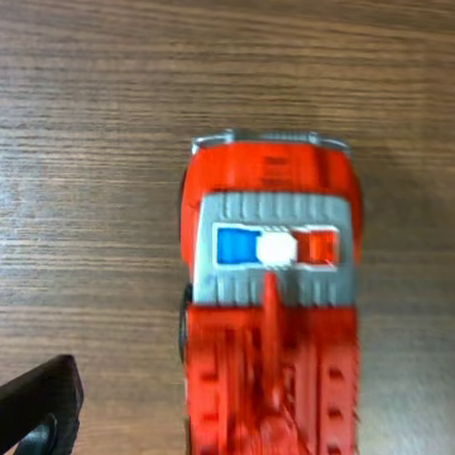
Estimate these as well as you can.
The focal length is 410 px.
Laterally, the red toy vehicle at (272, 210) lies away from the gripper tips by 0.4 cm left.
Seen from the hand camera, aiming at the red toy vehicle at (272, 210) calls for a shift up.
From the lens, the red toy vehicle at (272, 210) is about 10.4 cm away.
